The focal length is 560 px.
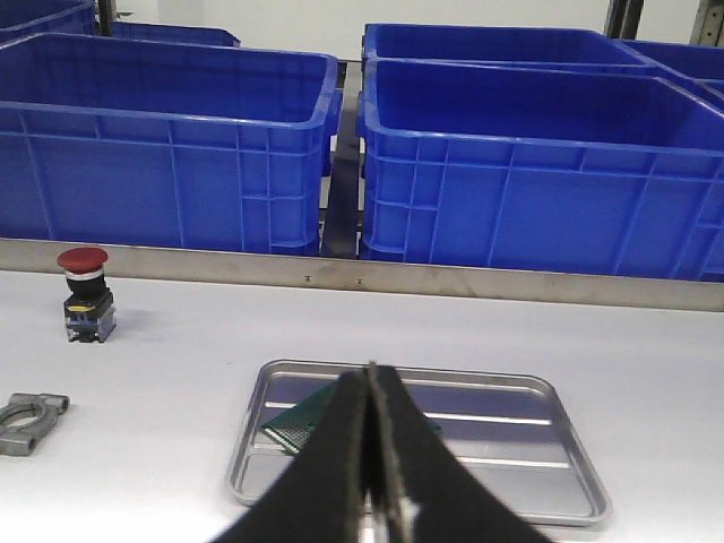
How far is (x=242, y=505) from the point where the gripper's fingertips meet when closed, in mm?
260

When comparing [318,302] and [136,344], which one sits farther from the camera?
[318,302]

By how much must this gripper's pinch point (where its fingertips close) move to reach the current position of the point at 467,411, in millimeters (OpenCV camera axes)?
(81, 85, 313)

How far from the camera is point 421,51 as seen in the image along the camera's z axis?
107.8cm

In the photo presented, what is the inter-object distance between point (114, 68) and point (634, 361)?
758mm

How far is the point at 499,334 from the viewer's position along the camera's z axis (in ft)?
1.77

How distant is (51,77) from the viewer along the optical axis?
79.3 centimetres

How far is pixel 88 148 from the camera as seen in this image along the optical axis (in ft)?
1.79

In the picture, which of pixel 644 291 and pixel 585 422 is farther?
pixel 644 291

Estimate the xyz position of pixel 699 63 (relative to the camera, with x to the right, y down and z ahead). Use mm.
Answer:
(619, -353, 1019)

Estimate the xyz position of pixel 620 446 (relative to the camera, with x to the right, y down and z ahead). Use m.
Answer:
(0.190, 0.136, 0.408)

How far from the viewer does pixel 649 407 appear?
0.45 metres

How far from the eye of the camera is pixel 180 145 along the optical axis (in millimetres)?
539

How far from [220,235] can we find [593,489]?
0.42 meters

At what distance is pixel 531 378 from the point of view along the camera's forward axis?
1.510ft

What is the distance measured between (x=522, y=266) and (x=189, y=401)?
0.37m

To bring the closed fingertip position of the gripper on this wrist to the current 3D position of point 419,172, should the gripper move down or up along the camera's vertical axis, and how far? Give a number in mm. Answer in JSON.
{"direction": "up", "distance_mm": 117}

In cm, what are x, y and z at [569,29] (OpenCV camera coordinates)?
(40.2, -43.6, 107.2)

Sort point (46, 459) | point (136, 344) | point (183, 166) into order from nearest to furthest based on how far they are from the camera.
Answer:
point (46, 459), point (136, 344), point (183, 166)

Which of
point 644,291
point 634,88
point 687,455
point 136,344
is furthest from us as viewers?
point 634,88

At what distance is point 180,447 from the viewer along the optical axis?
0.38 m

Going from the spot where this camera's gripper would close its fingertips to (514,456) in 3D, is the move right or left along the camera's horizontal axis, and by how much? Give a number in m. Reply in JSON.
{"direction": "right", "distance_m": 0.105}

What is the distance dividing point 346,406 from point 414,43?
1077mm

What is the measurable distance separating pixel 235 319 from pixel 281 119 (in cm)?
39.8

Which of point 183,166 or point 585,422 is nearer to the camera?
point 585,422

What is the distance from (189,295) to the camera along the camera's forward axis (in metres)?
0.57

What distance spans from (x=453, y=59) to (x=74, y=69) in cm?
66.2
